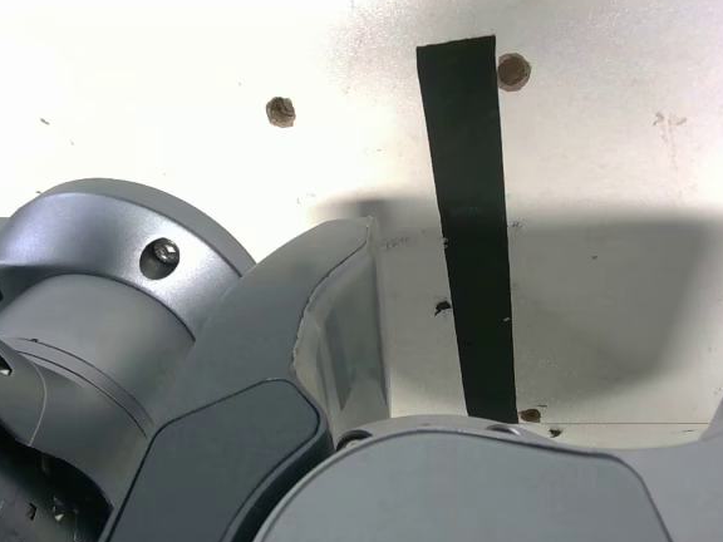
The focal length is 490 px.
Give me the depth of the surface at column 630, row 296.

The camera is 15.8 centimeters from the surface at column 630, row 296.

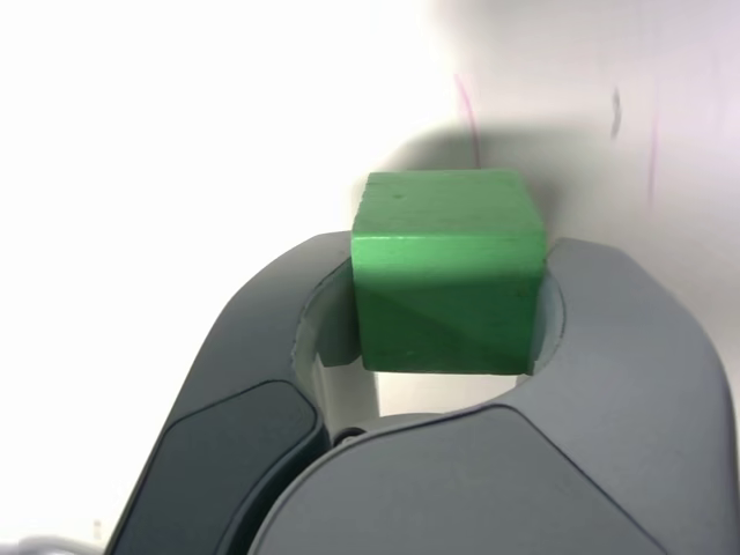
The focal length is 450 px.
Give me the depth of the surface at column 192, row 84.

The camera is 16.5 centimeters from the surface at column 192, row 84.

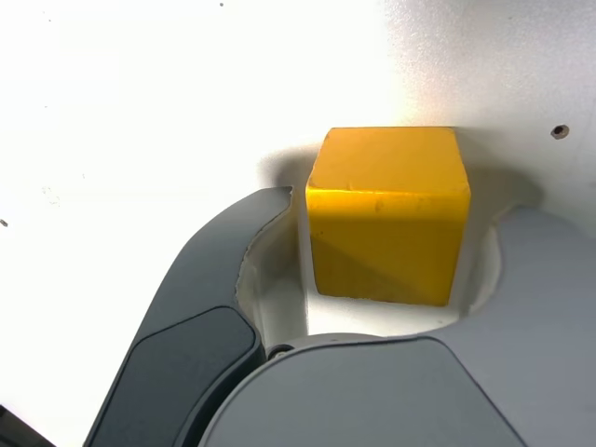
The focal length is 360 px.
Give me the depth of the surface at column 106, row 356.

The camera is 27.7 centimeters from the surface at column 106, row 356.

